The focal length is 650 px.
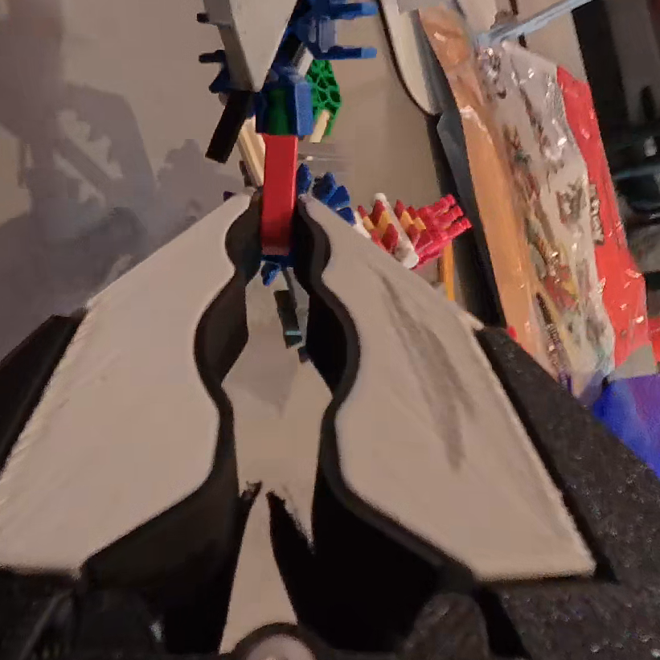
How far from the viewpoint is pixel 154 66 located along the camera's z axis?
0.195 meters

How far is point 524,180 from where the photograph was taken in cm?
42.9

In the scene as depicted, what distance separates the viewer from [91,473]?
0.073 metres

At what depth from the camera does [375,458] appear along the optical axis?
0.077 meters

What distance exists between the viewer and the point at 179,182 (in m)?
0.199

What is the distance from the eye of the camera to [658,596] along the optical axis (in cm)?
6.7

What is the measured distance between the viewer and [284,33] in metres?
0.117

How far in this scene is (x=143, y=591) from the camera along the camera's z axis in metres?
0.069
